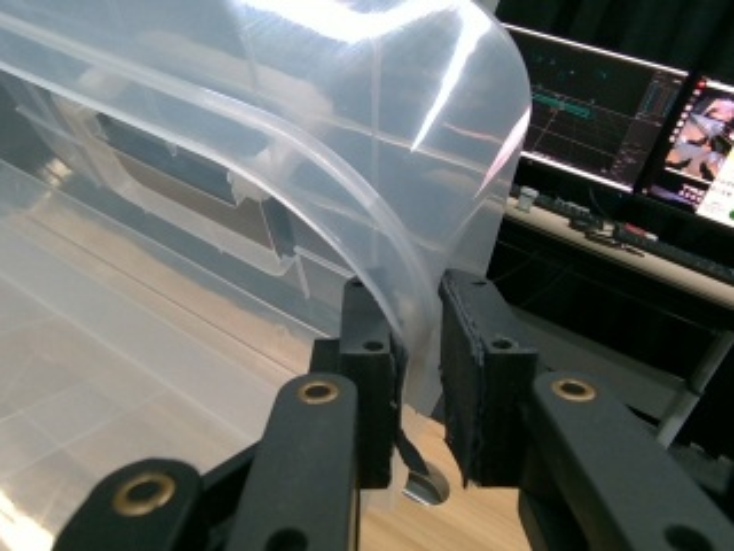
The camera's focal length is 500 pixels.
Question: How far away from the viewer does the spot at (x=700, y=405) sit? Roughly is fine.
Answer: 184 cm

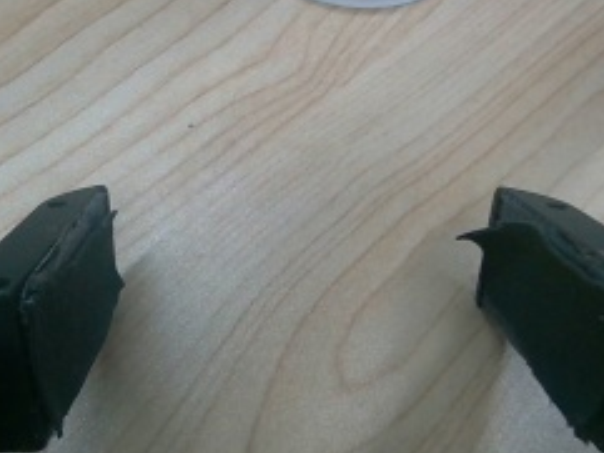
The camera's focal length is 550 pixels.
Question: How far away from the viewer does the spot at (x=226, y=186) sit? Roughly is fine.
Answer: 11 cm

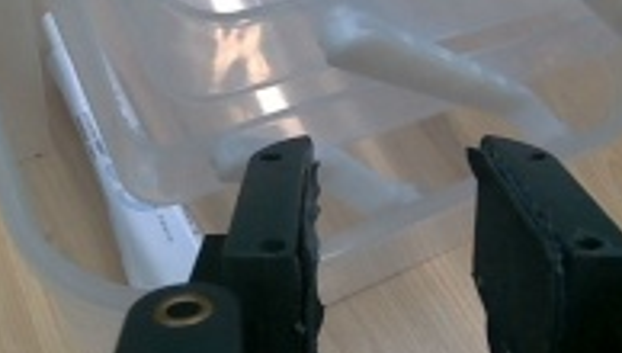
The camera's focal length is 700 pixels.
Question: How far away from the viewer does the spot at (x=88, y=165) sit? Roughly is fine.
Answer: 26 cm

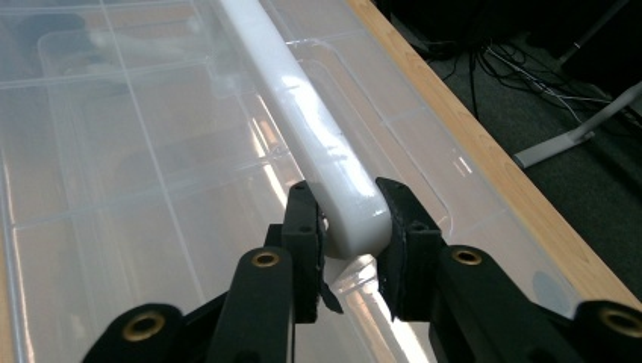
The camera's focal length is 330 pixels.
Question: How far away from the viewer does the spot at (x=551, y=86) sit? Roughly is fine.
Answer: 163 cm

